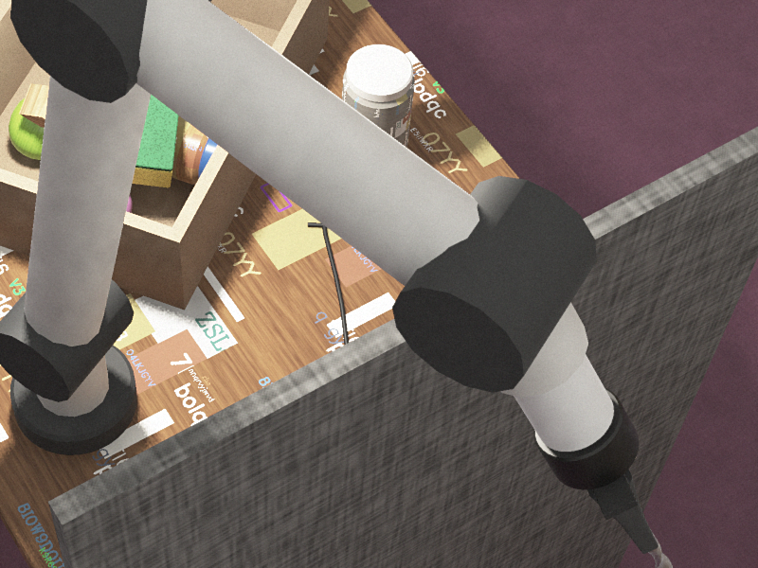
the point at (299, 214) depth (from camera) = 172 centimeters
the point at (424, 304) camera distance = 96 centimeters
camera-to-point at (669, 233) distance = 129 centimeters
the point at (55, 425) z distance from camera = 153 centimeters
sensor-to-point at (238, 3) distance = 184 centimeters
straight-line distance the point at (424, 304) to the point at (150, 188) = 82 centimeters
